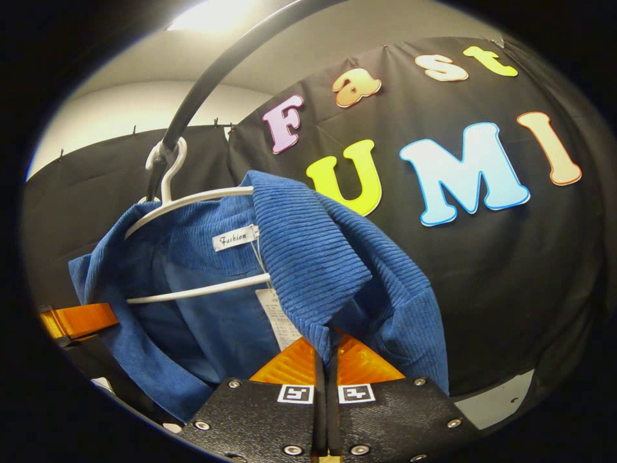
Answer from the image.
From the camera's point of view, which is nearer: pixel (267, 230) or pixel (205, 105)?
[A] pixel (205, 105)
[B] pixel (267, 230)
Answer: B
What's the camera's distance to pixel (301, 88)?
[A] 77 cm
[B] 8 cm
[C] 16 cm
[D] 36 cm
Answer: A
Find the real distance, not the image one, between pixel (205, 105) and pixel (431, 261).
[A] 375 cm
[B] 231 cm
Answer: B
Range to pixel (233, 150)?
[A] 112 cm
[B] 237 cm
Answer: A
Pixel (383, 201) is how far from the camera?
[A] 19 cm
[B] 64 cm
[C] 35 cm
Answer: B
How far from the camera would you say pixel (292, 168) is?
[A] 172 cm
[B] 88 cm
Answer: B
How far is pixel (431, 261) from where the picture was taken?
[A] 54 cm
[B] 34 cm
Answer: A
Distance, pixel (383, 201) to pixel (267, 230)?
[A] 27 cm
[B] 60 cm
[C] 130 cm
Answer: B
